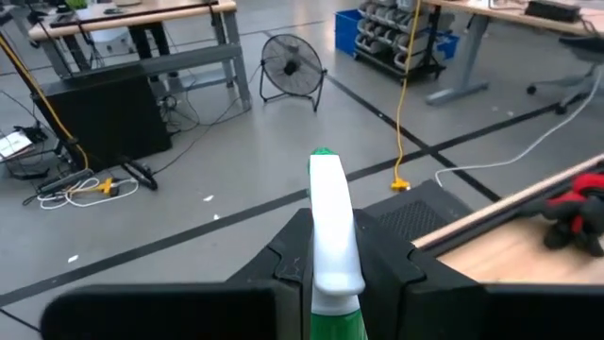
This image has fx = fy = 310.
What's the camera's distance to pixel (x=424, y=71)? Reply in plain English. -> The estimated depth of pixel (x=424, y=71) from the camera is 2.93 m.
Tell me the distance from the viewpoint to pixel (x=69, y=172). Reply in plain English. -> The depth of pixel (x=69, y=172) is 2.03 m.
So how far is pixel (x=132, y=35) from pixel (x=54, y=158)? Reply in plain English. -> The segment joining pixel (x=132, y=35) and pixel (x=54, y=158) has a length of 1.02 m.
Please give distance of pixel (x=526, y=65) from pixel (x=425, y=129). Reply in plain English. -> Between pixel (x=526, y=65) and pixel (x=425, y=129), the distance is 1.80 m.
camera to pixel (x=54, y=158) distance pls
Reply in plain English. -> The depth at pixel (x=54, y=158) is 2.12 m.
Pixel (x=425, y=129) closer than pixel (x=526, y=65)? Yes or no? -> Yes.
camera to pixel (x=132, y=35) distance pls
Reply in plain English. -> In this image, the depth of pixel (x=132, y=35) is roughly 2.10 m.
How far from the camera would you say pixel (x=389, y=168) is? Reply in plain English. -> Pixel (x=389, y=168) sits 1.99 m from the camera.
